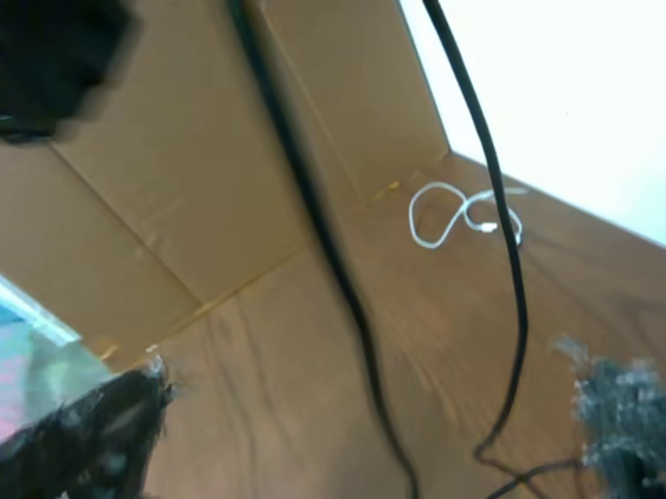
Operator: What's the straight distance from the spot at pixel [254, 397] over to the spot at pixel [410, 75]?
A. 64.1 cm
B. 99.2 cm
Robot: A
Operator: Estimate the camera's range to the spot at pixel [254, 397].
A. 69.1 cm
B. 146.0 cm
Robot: A
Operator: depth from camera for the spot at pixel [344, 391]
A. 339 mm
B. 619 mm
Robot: B
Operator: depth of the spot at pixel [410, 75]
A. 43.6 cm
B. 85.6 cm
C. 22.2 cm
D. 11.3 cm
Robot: B
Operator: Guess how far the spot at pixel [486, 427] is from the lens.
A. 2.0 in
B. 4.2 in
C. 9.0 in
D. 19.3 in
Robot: D
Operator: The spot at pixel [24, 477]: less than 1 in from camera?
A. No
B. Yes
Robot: A
